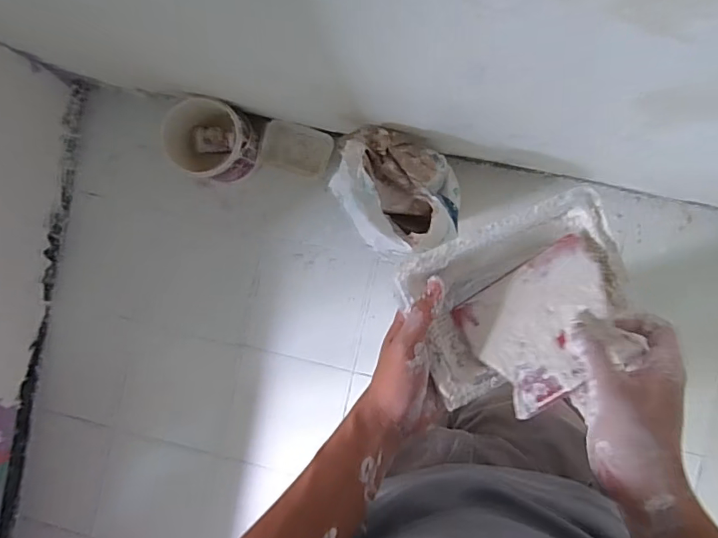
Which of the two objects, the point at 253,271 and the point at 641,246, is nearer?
the point at 641,246

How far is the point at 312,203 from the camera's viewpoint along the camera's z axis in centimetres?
128.0

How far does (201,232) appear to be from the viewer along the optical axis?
4.275 ft

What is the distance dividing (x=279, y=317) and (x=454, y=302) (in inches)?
37.56

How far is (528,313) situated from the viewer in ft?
1.33

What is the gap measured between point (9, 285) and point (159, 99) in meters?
0.58

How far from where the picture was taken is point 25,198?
1279 mm

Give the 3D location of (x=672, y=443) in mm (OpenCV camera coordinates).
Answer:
(208, 115, 322)

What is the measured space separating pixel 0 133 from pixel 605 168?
1.41 metres

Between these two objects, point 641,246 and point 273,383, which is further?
point 273,383

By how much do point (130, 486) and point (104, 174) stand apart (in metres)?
0.83

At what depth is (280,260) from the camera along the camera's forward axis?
132.1cm

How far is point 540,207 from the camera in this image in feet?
1.29

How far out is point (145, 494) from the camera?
142.2 centimetres

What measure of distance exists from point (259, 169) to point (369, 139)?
364mm

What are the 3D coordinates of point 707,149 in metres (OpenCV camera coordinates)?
(0.721, -0.248, 0.956)

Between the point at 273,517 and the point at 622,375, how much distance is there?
273 millimetres

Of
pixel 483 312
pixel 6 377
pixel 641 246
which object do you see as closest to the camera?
pixel 483 312

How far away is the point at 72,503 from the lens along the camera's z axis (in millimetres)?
1426

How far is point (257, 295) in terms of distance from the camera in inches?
52.72

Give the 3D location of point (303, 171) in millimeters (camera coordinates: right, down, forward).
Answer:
(-135, -248, 1252)

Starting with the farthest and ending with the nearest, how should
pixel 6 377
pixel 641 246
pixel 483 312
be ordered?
pixel 6 377
pixel 641 246
pixel 483 312

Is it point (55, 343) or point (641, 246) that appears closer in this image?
point (641, 246)
